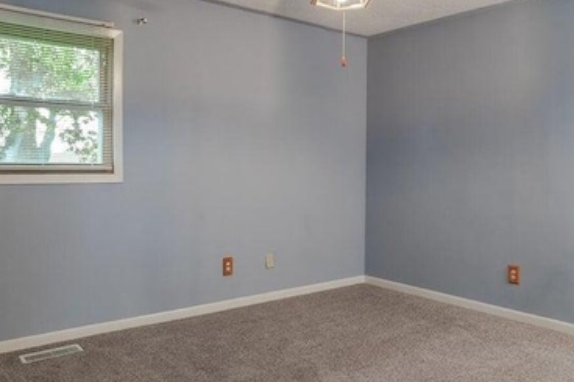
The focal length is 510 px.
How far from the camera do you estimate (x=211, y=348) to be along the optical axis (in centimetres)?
307

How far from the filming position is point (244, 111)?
156 inches

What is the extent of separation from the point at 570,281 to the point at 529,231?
42 centimetres

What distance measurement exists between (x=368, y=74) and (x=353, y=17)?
2.37ft

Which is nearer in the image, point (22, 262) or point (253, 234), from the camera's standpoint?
point (22, 262)

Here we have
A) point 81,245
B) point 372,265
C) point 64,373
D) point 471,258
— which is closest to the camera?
point 64,373

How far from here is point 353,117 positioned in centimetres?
469

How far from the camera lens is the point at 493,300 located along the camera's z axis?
3.82 metres

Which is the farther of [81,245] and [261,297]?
[261,297]

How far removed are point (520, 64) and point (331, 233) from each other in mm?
2029

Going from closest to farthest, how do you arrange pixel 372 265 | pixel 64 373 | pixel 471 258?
pixel 64 373
pixel 471 258
pixel 372 265

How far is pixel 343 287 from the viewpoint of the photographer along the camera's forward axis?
4577 millimetres

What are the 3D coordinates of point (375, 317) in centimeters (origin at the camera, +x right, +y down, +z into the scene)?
(64, 91, 372)

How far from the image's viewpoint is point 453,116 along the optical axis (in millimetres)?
4062

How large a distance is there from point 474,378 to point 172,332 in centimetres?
184

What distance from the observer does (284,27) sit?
4172 mm

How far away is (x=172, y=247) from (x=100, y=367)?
40.0 inches

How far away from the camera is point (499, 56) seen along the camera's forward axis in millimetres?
3731

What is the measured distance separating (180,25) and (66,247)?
1670 mm

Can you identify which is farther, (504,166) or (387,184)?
(387,184)

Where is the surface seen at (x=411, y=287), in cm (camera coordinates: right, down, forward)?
(106, 82, 438)

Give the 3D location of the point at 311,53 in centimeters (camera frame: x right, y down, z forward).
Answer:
(21, -118, 436)

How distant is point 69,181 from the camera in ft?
10.4
